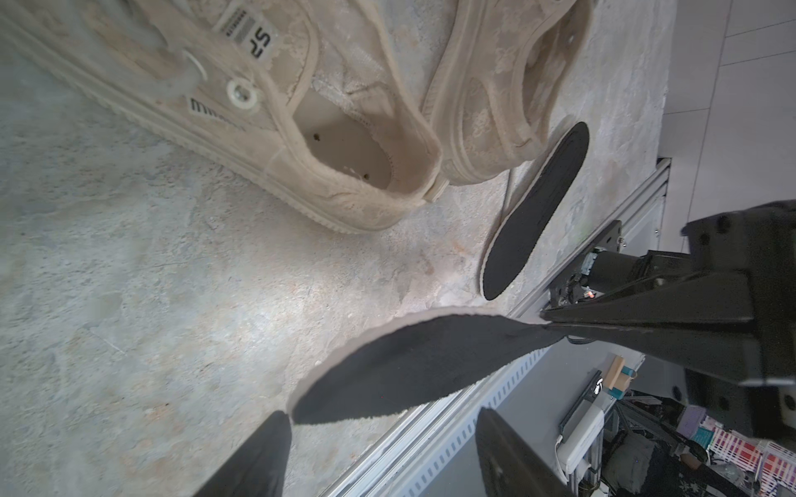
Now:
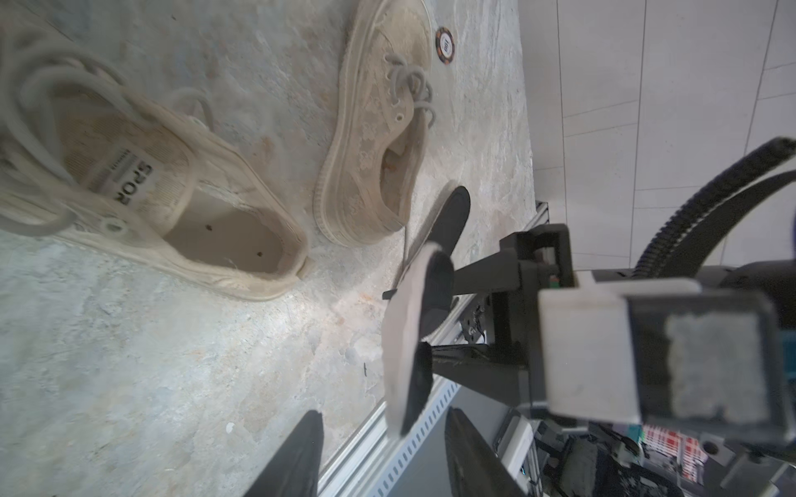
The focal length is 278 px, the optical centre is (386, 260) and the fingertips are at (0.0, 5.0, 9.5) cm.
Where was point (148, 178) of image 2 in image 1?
[267, 49]
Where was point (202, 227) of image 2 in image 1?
[309, 136]
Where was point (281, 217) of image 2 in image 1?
[408, 120]
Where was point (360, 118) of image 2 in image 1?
[498, 3]
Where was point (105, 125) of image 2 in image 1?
out of view
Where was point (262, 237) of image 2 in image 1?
[371, 155]
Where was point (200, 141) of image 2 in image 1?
[326, 6]
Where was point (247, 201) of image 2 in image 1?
[360, 105]
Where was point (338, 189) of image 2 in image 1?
[458, 102]
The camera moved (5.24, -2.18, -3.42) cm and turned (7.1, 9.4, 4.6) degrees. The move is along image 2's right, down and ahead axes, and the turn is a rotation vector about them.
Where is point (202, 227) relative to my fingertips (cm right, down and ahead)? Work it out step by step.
Match in image 1: (309, 136)
Lens distortion: small
Without the rotation = (309, 136) rotated by (-7.1, -9.4, -4.6) degrees = (253, 177)
Shift in x = 253 - 202 = 51 px
Pixels from centre = 253 - 386 = -133 px
Depth = (focal length * move right - pixels from centre * move ahead) / shift = (278 * 5.24 - (-133) * (-3.42)) / 51 = (1456.72 - 454.86) / 51 = 1001.86 / 51 = 19.6 cm
Right of the camera = (x - centre x) * depth / focal length = (202 - 386) * 19.6 / 278 = -13.0 cm
Down from the camera = (y - centre y) * depth / focal length = (227 - 260) * 19.6 / 278 = -2.3 cm
Offset = (right, down, depth) - fingertips = (-13.0, -2.3, 19.6) - (0.0, 5.0, 9.5) = (-13.0, -7.3, 10.1) cm
Between the fingers? no
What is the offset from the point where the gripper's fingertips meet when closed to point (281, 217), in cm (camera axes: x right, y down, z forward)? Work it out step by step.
Match in image 1: (408, 120)
Lens distortion: small
Without the rotation = (408, 120) rotated by (-7.1, -9.4, -4.6) degrees = (353, 161)
Shift in x = 353 - 281 = 72 px
Pixels from centre = 353 - 386 = -33 px
Depth = (focal length * move right - pixels from centre * move ahead) / shift = (278 * 5.24 - (-33) * (-3.42)) / 72 = (1456.72 - 112.86) / 72 = 1343.86 / 72 = 18.7 cm
Right of the camera ~ -7.1 cm
Down from the camera ~ -2.7 cm
Offset = (right, down, depth) - fingertips = (-7.1, -2.7, 18.7) - (0.0, 5.0, 9.5) = (-7.1, -7.7, 9.2) cm
Between the fingers? no
